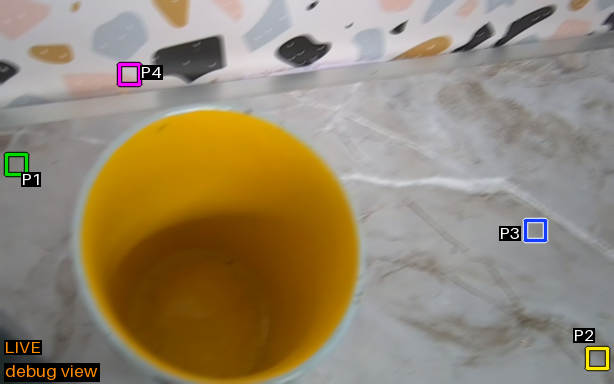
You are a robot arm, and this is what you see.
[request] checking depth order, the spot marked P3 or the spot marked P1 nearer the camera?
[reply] I'd say the spot marked P1.
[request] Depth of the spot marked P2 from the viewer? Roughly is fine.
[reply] 268 mm.
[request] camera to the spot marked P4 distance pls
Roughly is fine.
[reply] Approximately 268 mm.
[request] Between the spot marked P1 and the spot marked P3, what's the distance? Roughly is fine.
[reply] About 363 mm apart.
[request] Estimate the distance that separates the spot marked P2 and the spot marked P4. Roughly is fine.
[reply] My estimate is 367 mm.
